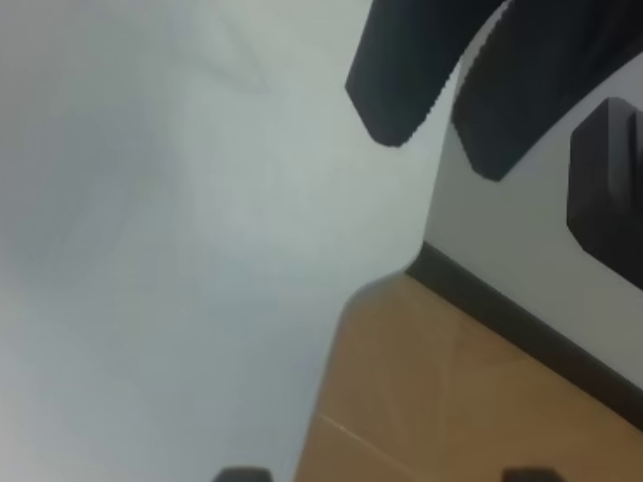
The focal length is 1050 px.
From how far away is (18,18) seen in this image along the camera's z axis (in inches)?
14.25

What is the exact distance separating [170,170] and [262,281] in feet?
0.163

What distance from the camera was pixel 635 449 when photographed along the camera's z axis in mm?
1976

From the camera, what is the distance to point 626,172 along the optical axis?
1.404ft

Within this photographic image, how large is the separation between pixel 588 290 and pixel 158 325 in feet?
5.011

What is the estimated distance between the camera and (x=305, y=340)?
343 millimetres

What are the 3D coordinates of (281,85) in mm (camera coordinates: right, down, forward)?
(-16, -62, 420)

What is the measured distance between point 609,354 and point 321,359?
1602mm

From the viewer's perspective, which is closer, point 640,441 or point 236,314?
point 236,314

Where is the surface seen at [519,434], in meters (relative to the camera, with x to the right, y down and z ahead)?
(0.344, 0.336, 1.817)

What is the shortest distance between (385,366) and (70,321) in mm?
1448

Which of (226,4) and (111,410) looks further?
(226,4)

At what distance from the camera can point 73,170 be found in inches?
13.24

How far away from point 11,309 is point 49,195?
4.4cm

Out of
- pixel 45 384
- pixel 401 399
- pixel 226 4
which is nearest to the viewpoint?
pixel 45 384

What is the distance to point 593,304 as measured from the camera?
1779mm

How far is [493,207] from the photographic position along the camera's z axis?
169.7 centimetres

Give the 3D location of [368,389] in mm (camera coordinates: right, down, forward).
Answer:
(75, 237, 1679)

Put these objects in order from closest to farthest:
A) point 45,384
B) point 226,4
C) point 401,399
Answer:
point 45,384 → point 226,4 → point 401,399

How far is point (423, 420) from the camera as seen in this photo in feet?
5.596

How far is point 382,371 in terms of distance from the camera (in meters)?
1.721

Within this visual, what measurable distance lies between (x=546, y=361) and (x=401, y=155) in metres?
1.584

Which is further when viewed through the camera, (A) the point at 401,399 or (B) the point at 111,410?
(A) the point at 401,399
